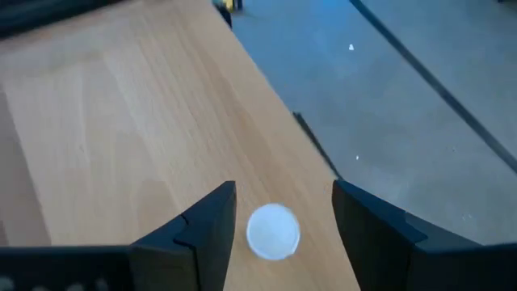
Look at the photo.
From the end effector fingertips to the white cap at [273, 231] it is three centimetres.
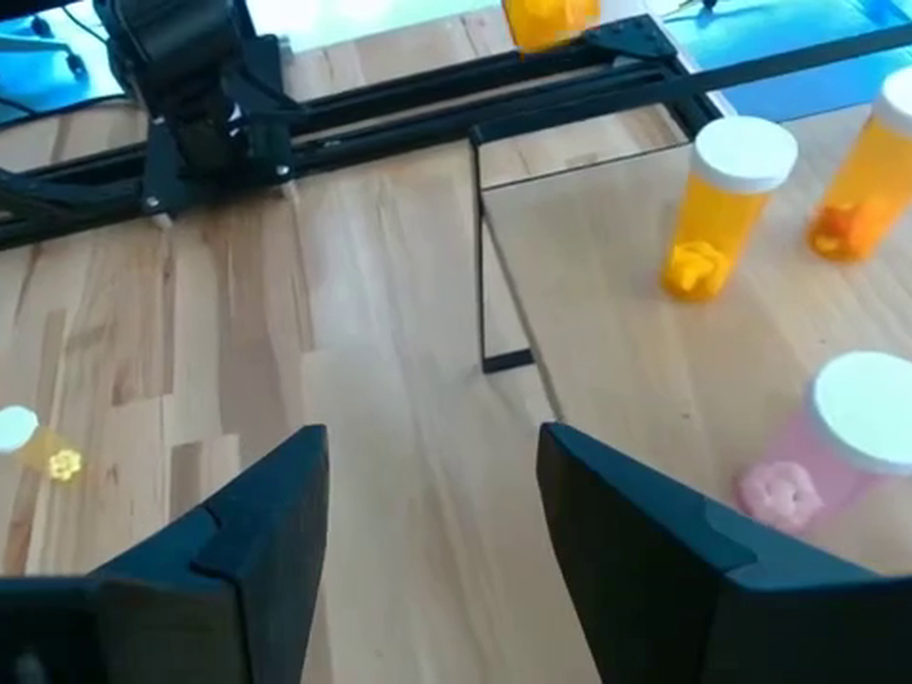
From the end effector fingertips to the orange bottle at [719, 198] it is thirteen centimetres.
